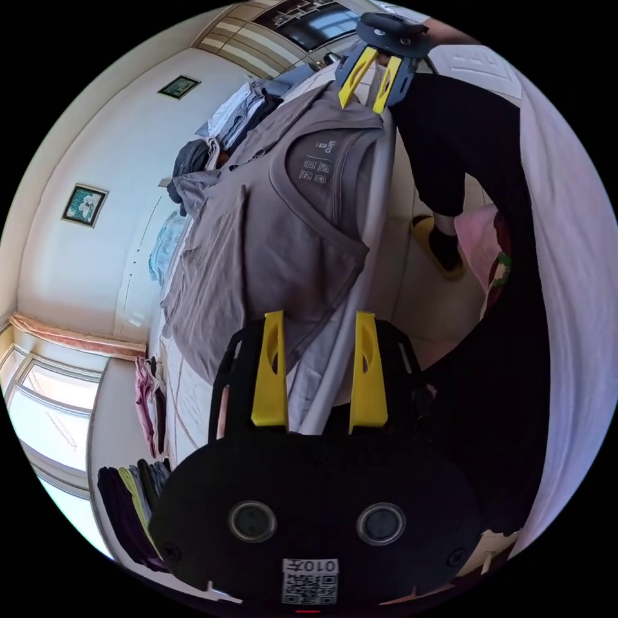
As seen in the photo, which lies farther from the camera: the surface at (459, 289) or the surface at (330, 362)?
surface at (459, 289)
Work out how far the surface at (414, 299) is from the camera's viewpoint. [centimeters] Number only.
62.9
What's the depth to the surface at (465, 270) (centimeters)? Number only.
50.5
Depth of the surface at (453, 284) from the viewer (centimeters)? Number only.
53.8
Please tell me the depth of the surface at (277, 425) as seen from the camera. [centimeters] Number only.
6.1
Please report the distance between the lens and the surface at (252, 180). [centimeters] Number only.
21.6
